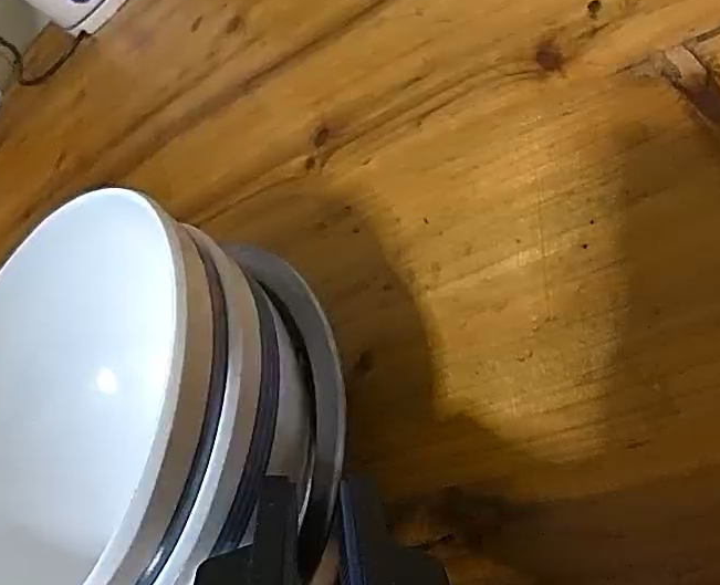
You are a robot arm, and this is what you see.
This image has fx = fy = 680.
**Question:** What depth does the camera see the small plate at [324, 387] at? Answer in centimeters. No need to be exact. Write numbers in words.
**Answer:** fourteen centimetres

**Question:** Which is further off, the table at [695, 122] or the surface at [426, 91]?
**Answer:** the surface at [426, 91]

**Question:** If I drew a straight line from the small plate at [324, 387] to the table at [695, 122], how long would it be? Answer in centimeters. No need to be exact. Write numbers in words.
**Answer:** eleven centimetres

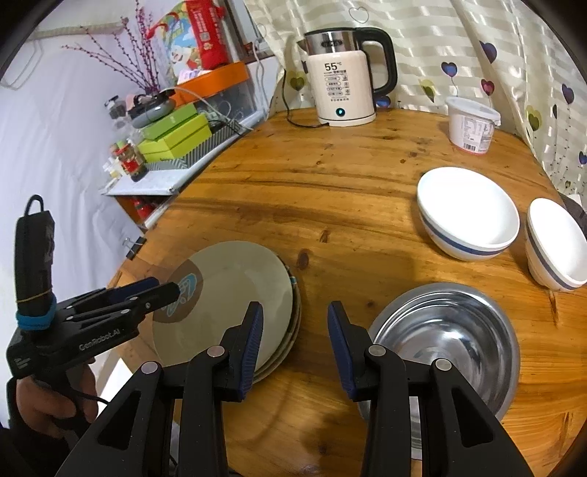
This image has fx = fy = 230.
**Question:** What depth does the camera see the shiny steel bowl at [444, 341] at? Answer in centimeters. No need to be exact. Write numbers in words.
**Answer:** fourteen centimetres

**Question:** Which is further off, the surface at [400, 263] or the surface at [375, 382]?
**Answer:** the surface at [400, 263]

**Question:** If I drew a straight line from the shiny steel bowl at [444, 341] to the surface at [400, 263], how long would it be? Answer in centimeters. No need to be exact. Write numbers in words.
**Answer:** nine centimetres

